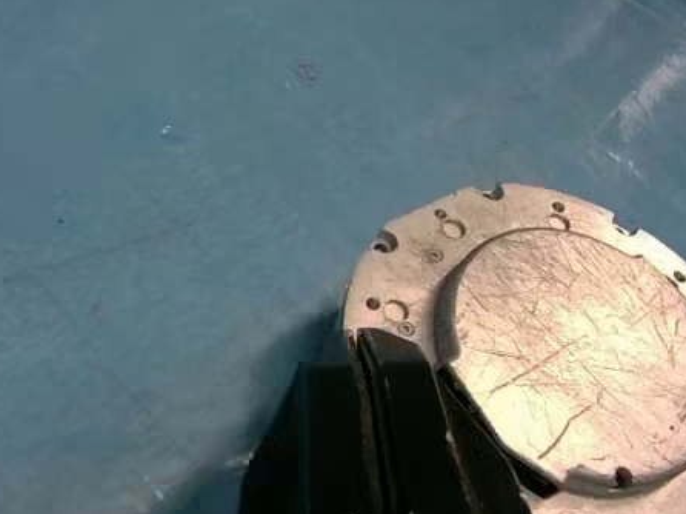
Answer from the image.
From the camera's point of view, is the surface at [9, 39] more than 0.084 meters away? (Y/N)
Y
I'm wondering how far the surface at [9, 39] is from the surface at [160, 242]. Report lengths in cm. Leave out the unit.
7.9
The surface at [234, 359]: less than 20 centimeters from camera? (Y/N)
Y
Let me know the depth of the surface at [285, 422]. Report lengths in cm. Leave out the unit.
7.6
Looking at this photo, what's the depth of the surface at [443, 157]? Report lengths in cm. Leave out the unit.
22.1
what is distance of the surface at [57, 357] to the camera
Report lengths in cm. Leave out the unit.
12.3
